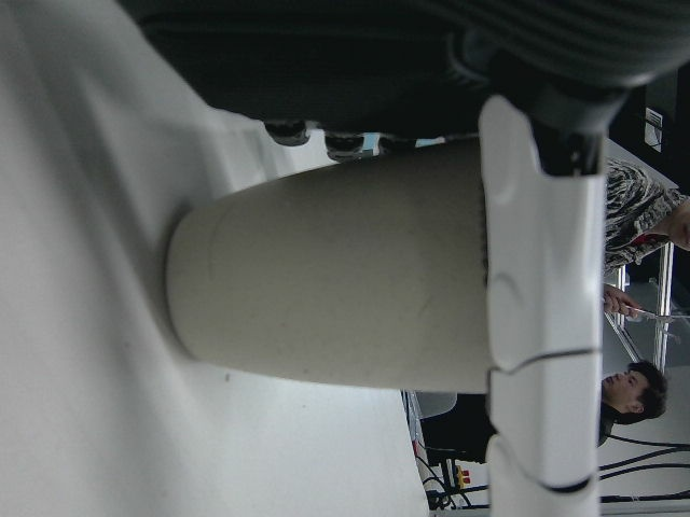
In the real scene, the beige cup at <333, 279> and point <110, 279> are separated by 6 cm, point to point.
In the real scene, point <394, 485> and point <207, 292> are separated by 43 cm, point to point.
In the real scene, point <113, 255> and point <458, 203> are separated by 9 cm, point to point.
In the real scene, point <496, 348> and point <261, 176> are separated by 19 cm, point to point.
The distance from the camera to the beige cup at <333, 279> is 12 cm.
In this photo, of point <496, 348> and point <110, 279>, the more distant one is point <110, 279>.
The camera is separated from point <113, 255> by 13 cm.
